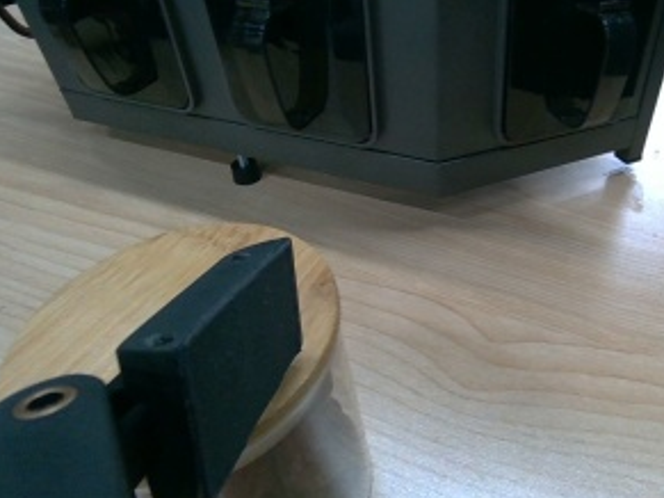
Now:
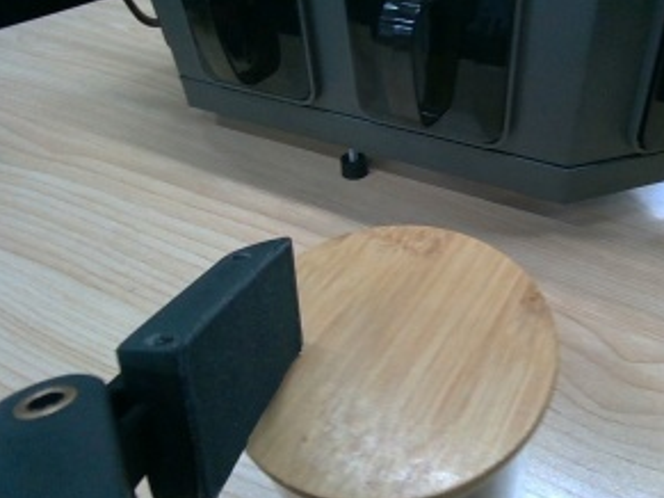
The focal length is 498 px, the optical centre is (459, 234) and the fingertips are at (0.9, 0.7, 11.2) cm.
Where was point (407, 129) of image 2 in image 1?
[285, 132]
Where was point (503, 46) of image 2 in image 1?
[361, 48]
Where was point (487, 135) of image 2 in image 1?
[357, 135]
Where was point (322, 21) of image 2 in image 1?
[190, 29]
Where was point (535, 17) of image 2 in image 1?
[385, 19]
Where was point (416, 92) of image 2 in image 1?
[278, 96]
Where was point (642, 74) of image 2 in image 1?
[495, 70]
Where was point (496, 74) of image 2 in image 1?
[358, 75]
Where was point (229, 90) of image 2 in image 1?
[110, 101]
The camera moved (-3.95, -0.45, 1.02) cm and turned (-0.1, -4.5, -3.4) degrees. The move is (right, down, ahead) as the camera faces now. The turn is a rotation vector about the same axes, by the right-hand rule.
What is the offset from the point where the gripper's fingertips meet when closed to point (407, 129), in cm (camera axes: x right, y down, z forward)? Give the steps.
Match in image 1: (285, 132)
Lens distortion: small
Without the rotation = (285, 132) rotated by (0.1, 4.5, 3.4) degrees = (334, 125)
Shift in x = 334 - 407 = -73 px
Pixels from centre = 334 - 459 = -125 px
Depth = (focal length * move right - pixels from centre * move ahead) / shift = (498 * (-3.95) - (-125) * 1.02) / (-73) = (-1967.1 - (-127.5)) / (-73) = -1839.6 / (-73) = 25.2 cm
Right of the camera = (x - centre x) * depth / focal length = (407 - 459) * 25.2 / 498 = -2.6 cm
Down from the camera = (y - centre y) * depth / focal length = (129 - 234) * 25.2 / 498 = -5.3 cm
From the fingertips = (right, down, depth) - fingertips = (-2.6, -5.3, 25.2) - (0.9, 0.7, 11.2) = (-3.5, -6.0, 14.0) cm
Between the fingers? no
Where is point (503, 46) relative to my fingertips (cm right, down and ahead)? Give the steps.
Match in image 1: (361, 48)
Lens distortion: small
Without the rotation = (361, 48) rotated by (0.1, 4.5, 3.4) degrees = (412, 45)
Shift in x = 412 - 503 = -91 px
Pixels from centre = 412 - 459 = -47 px
Depth = (focal length * move right - pixels from centre * move ahead) / shift = (498 * (-3.95) - (-47) * 1.02) / (-91) = (-1967.1 - (-47.94)) / (-91) = -1919.16 / (-91) = 21.1 cm
Right of the camera = (x - centre x) * depth / focal length = (503 - 459) * 21.1 / 498 = 1.9 cm
Down from the camera = (y - centre y) * depth / focal length = (46 - 234) * 21.1 / 498 = -8.0 cm
From the fingertips = (right, down, depth) - fingertips = (1.9, -8.0, 21.1) - (0.9, 0.7, 11.2) = (1.0, -8.7, 9.9) cm
Between the fingers? no
